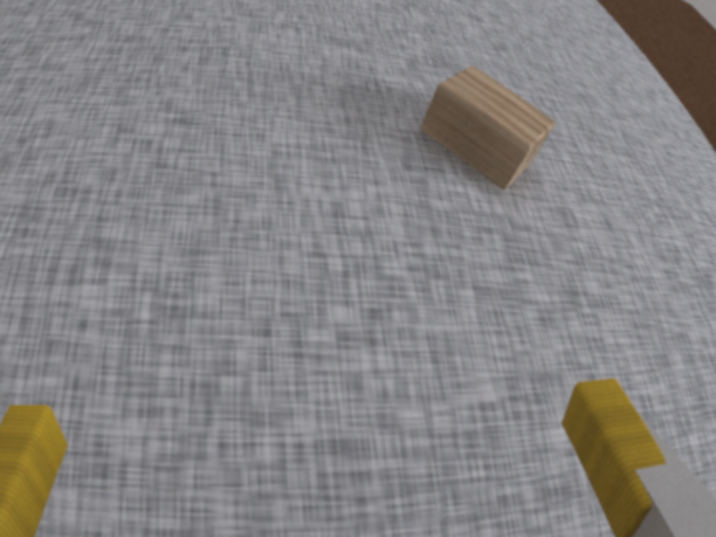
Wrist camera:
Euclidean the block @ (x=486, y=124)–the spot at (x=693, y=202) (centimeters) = 17.0
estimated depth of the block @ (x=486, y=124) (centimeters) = 22.7
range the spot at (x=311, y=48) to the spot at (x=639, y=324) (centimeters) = 21.4
